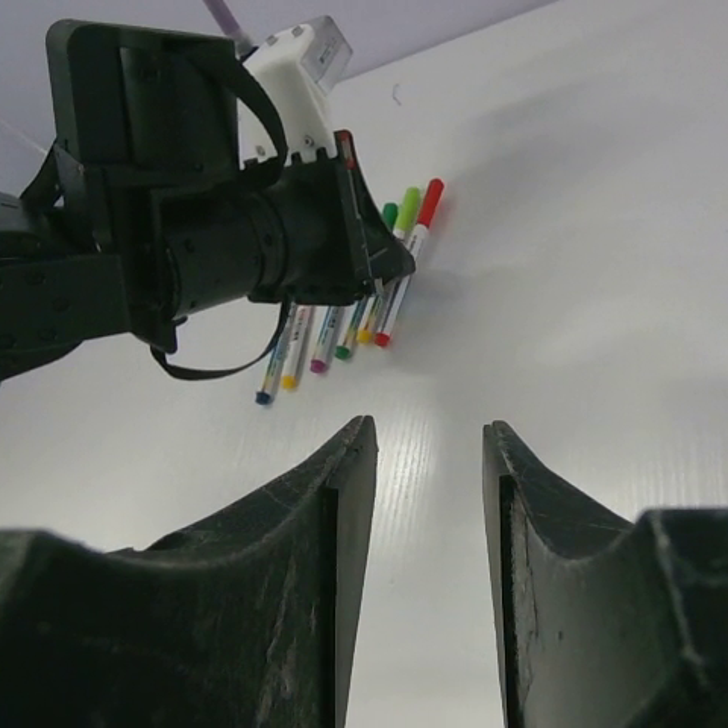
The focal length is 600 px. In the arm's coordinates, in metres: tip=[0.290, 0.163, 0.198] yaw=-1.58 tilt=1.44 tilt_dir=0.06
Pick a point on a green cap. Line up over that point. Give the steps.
Green cap: pixel (413, 197)
Spot straight below the gripper: (623, 571)
Gap right in the picture: about -0.124 m
Gap up in the picture: about 0.301 m
Picture right, in the arm's axes = (cos(yaw), sin(yaw)) = (cos(-1.58), sin(-1.58)) = (-0.009, -1.000)
Picture up, in the arm's axes = (-sin(yaw), cos(yaw)) = (1.000, -0.009)
Move = gap right * picture right + gap up * picture up = -0.124 * (-0.009, -1.000) + 0.301 * (1.000, -0.009) = (0.302, 0.121) m
New position = tip + move = (0.290, 0.163) + (0.302, 0.121) = (0.592, 0.284) m
Distance to move = sqrt(0.302^2 + 0.121^2) = 0.325 m
Lined up to begin with (within 0.02 m)? 0.325 >= 0.02, so no
